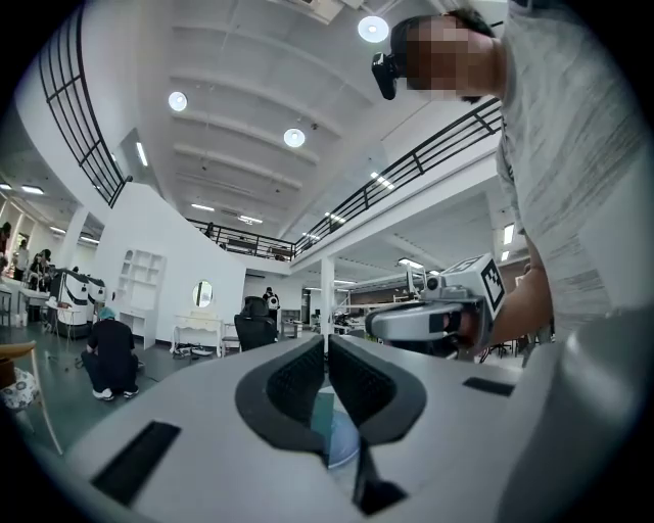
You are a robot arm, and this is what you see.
| distance from camera to the spot at (291, 308) | 6.07 m. |
| range to the spot at (216, 353) | 2.48 m. |
| range to the spot at (255, 163) | 5.05 m. |
| the spot at (217, 303) camera distance | 2.99 m. |
| distance from camera to the spot at (212, 257) | 3.13 m. |
